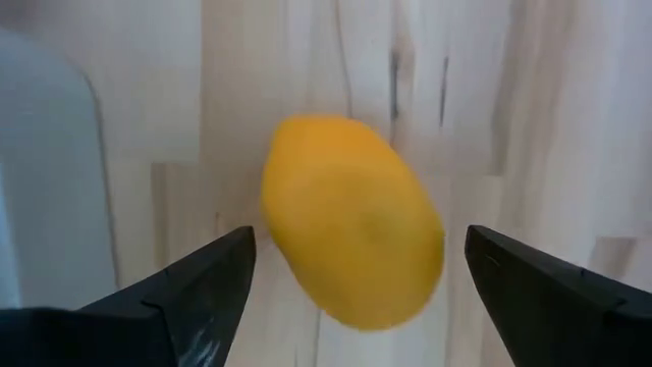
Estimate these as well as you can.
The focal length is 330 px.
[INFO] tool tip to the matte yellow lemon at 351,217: 1.6 cm.
